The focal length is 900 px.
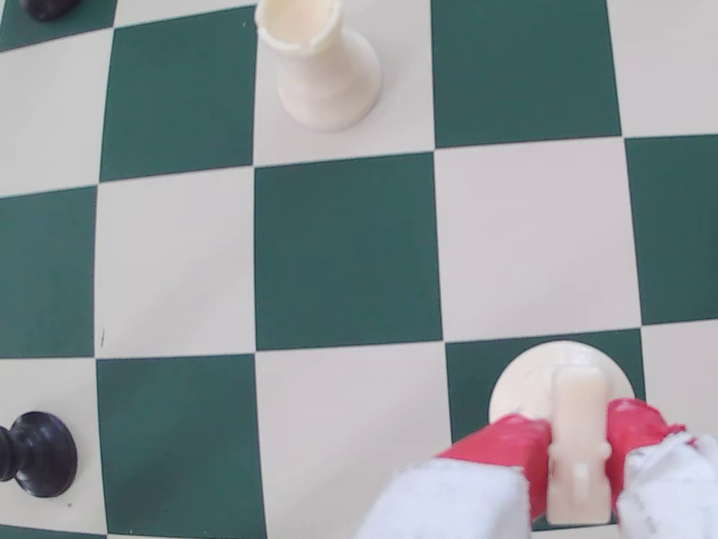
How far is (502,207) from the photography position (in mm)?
169

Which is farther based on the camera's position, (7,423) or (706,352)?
(7,423)

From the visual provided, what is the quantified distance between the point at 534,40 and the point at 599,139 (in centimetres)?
2.5

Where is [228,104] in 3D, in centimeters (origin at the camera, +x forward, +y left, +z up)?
(18.3, 2.8, 3.4)

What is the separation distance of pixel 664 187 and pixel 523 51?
40 millimetres

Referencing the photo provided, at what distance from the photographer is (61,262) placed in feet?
0.60

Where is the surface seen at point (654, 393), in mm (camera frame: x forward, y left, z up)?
(158, -54, -23)

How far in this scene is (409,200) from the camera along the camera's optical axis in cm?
17.3

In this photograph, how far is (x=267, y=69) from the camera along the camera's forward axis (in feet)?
0.60

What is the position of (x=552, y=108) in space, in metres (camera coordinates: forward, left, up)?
(0.171, -0.038, 0.032)

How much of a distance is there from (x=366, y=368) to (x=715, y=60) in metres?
0.09

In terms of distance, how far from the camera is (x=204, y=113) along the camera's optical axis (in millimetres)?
184

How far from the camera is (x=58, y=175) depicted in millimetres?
188

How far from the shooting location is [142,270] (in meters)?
0.18

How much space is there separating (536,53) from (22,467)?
136 mm

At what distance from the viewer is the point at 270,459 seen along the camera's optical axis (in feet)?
0.55

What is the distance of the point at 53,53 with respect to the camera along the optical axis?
0.19 meters

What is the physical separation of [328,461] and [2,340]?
8.1 centimetres
